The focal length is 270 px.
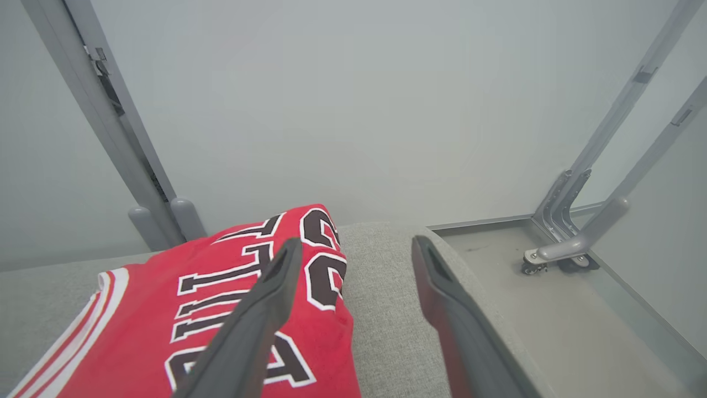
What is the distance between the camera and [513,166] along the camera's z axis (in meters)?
0.687

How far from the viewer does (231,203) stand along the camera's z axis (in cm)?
58.9

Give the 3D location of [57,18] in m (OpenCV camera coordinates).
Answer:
(-0.402, -0.274, 0.339)

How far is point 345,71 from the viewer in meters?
0.466

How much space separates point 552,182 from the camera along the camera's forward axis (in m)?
0.755

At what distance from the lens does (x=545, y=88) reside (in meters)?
0.560

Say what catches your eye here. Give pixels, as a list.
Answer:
- floor (552, 309)

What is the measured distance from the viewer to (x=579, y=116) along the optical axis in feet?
2.041

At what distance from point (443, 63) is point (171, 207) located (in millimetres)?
600

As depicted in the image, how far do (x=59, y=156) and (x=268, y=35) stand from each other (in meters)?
0.415

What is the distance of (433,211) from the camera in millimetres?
733

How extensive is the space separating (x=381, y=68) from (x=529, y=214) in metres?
0.657

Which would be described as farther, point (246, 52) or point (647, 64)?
point (647, 64)

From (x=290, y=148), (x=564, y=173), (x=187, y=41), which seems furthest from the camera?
(x=564, y=173)

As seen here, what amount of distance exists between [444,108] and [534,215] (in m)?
0.517

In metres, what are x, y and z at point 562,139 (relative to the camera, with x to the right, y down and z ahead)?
(0.517, -0.201, 0.659)

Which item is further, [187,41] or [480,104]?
[480,104]

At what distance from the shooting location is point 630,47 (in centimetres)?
53.2
